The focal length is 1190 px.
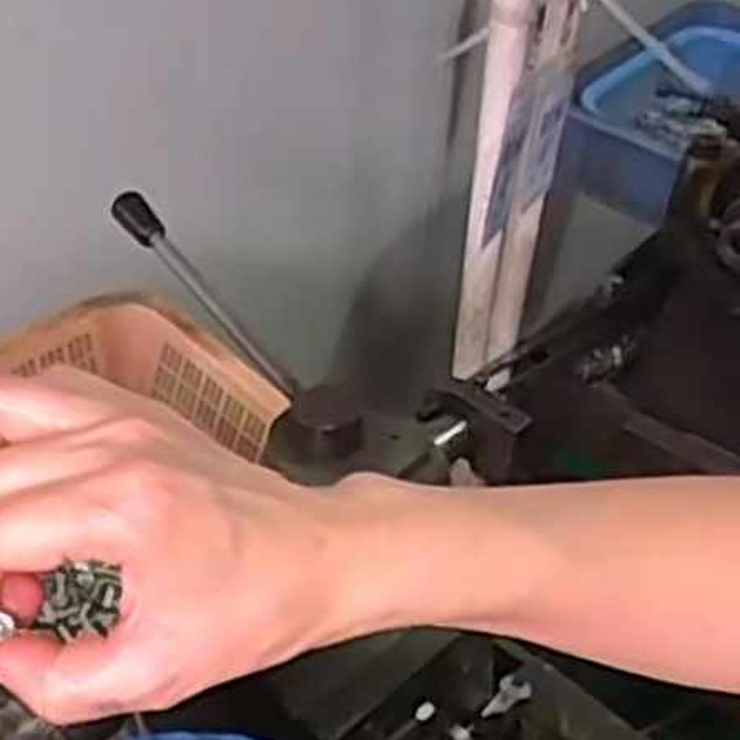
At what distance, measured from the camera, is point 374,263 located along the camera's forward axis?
1.383m

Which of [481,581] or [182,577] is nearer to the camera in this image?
[182,577]

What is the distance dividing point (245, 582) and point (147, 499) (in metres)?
0.037

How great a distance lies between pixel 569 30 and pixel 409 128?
1.537 feet

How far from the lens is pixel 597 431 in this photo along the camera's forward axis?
38.19 inches

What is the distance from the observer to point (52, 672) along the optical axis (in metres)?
0.302

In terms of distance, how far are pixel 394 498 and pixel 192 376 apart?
1.675ft

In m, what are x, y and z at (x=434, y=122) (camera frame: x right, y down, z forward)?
(0.070, -0.267, 1.279)

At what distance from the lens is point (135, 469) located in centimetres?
29.0

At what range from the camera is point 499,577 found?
1.115ft

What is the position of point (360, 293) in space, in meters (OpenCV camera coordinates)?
(-0.012, -0.090, 1.403)

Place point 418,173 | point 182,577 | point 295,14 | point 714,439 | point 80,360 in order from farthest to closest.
point 418,173 → point 295,14 → point 714,439 → point 80,360 → point 182,577

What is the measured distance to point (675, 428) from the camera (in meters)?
0.998

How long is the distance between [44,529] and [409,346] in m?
1.182

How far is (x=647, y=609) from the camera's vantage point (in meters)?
0.361

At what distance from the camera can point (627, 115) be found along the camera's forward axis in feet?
4.365

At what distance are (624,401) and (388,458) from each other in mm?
473

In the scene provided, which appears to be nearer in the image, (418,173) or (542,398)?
(542,398)

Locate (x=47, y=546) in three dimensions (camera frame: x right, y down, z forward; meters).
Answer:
(-0.079, 0.043, 0.289)

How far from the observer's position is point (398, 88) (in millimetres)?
1232

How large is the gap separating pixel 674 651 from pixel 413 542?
0.333 feet

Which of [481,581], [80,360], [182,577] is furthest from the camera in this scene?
[80,360]

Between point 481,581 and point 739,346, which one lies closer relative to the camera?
point 481,581
